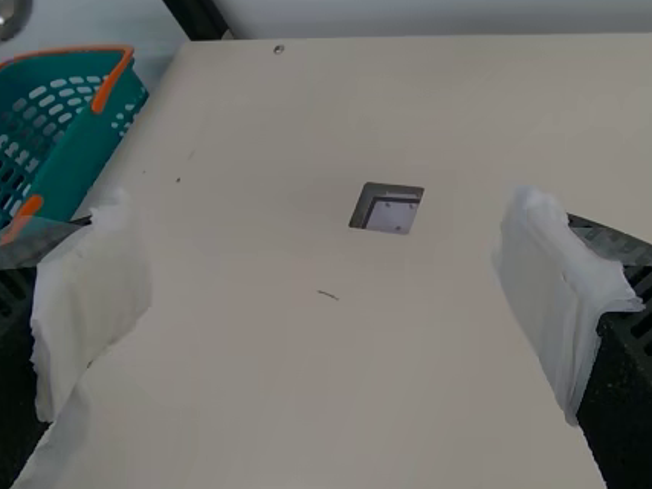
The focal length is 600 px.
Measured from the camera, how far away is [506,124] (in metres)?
0.548

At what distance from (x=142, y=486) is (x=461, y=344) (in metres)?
0.291

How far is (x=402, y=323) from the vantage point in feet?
1.610

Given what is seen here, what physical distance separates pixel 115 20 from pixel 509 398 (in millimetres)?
816

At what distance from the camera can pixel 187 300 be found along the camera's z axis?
1.940 feet

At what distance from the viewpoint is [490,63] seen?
0.593 m

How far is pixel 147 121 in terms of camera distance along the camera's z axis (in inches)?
30.07

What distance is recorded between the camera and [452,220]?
51.9 cm

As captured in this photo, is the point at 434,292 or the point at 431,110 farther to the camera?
the point at 431,110

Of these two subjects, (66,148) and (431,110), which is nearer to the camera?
(431,110)

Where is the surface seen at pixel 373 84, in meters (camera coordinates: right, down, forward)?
(0.052, -0.172, 0.643)

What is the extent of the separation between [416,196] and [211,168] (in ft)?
0.813

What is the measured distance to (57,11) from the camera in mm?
965

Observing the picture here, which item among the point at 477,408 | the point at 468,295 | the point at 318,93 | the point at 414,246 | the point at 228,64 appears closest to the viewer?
the point at 477,408

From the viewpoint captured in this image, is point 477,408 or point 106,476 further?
point 106,476

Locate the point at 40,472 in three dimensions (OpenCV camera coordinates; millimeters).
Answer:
(-258, 207, 556)

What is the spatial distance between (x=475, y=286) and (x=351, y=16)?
1.362ft

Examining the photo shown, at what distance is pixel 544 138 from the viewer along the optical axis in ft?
1.718

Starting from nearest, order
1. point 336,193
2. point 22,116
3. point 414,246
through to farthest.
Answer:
point 414,246, point 336,193, point 22,116

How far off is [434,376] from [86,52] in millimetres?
663

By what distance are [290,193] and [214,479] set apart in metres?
0.274

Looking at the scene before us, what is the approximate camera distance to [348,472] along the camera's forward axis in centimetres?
44.7

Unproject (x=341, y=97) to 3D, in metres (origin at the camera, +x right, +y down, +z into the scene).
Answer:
(0.017, -0.161, 0.652)
